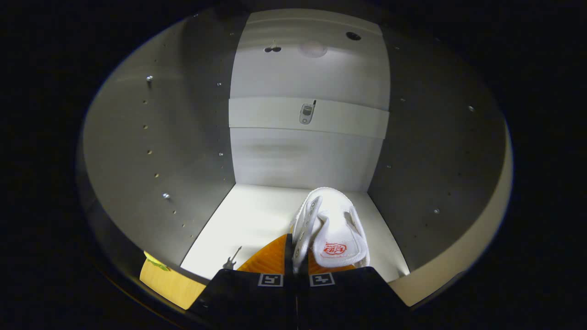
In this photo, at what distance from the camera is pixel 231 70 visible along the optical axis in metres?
0.212

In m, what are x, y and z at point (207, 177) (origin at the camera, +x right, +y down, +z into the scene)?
(-0.158, 0.013, 0.232)

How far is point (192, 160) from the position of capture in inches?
7.25

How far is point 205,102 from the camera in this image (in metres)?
0.183

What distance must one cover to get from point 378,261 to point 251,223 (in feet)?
0.774

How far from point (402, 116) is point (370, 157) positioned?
13.4cm

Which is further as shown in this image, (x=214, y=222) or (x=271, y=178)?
(x=271, y=178)

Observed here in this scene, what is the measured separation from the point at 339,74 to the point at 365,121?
0.394 feet

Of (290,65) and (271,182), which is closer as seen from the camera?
(290,65)

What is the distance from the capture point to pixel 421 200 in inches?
6.76

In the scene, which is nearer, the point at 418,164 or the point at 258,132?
the point at 418,164

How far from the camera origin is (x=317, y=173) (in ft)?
1.113

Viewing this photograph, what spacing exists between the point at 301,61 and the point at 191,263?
0.441 metres

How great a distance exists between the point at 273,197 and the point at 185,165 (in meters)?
0.199

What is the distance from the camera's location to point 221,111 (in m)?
0.235

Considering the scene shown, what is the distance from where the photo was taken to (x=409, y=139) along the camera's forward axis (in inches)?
8.10

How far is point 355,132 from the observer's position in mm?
284

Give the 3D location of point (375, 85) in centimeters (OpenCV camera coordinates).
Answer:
(15.9, -19.9, 22.9)

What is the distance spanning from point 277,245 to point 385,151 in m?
0.299

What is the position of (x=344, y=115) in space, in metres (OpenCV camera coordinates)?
(0.092, -0.125, 0.266)

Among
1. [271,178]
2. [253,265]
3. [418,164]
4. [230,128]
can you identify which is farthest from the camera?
[271,178]

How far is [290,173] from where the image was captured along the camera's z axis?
0.342 metres

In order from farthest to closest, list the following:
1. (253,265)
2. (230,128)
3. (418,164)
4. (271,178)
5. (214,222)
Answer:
(271,178) > (230,128) > (214,222) > (418,164) > (253,265)
